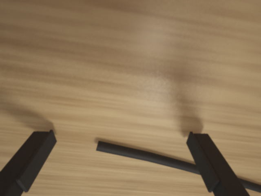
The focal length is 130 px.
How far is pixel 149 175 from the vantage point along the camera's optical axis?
0.399ft

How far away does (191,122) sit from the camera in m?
0.089

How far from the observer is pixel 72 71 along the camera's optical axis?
7.1cm

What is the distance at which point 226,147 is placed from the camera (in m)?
0.102

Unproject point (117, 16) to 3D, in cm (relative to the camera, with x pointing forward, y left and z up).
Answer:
(5.8, 0.6, 3.5)

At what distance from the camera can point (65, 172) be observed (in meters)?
0.119

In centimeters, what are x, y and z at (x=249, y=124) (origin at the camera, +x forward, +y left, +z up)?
(9.0, -8.1, -1.8)

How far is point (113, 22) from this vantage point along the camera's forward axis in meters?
0.059

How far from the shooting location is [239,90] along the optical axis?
3.02 inches

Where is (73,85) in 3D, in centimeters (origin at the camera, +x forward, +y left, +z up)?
(7.5, 3.2, 0.7)

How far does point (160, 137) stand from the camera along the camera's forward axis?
0.096 m

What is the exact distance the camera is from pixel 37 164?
0.071 metres
